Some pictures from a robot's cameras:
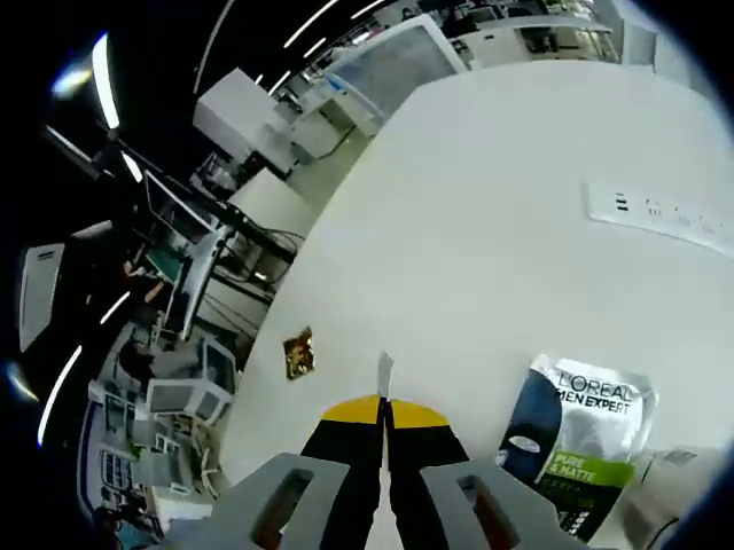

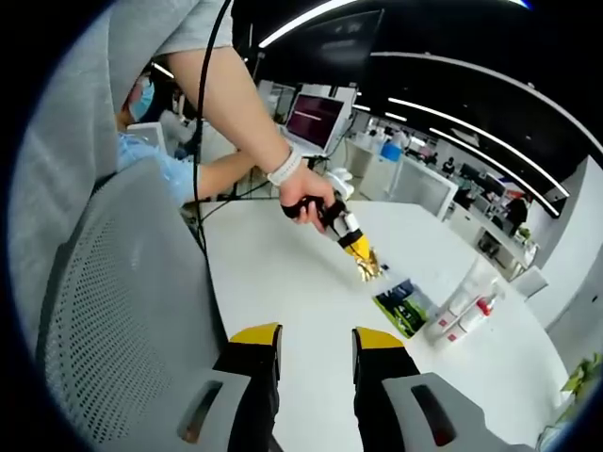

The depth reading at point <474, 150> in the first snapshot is 29 centimeters.
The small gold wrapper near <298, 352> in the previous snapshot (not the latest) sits 30 centimeters from the camera.
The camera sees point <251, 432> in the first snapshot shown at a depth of 29 centimeters.
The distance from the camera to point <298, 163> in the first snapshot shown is 364 centimeters.
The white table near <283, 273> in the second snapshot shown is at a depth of 37 centimeters.
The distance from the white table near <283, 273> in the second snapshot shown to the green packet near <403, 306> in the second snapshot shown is 26 centimeters.
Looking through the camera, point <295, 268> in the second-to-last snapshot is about 42 centimeters away.
